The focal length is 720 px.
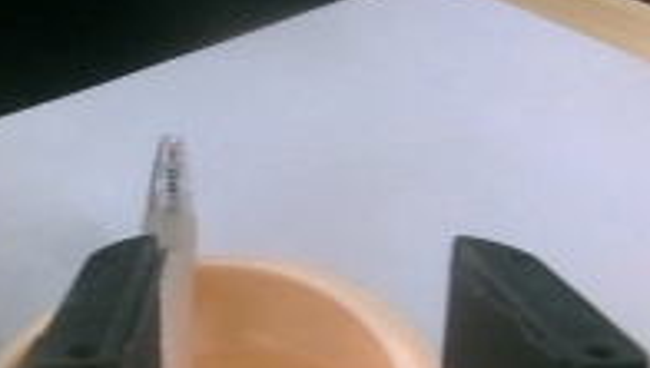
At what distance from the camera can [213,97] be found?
43.0 centimetres

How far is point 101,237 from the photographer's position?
0.329 metres

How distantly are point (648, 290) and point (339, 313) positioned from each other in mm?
174

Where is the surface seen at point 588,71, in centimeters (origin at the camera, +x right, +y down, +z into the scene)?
(13.9, -5.9, 41.1)

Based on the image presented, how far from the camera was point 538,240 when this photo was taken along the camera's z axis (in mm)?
302

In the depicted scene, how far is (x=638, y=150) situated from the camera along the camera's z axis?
347mm

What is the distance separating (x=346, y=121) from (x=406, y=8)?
0.144 m

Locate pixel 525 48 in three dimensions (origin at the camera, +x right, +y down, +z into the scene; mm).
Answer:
(113, -77, 439)

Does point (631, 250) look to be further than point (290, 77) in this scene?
No

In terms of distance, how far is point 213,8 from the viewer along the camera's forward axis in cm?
83.9

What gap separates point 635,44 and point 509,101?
0.133 meters

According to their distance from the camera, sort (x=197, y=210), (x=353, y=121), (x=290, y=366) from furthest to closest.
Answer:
(x=353, y=121)
(x=197, y=210)
(x=290, y=366)

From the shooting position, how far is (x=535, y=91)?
1.310ft

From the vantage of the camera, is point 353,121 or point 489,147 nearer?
point 489,147

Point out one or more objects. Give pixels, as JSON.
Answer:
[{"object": "thin pen", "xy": [174, 349]}]

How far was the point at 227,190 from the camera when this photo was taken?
34.9 centimetres

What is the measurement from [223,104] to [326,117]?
65 mm

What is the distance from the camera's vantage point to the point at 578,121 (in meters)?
0.372
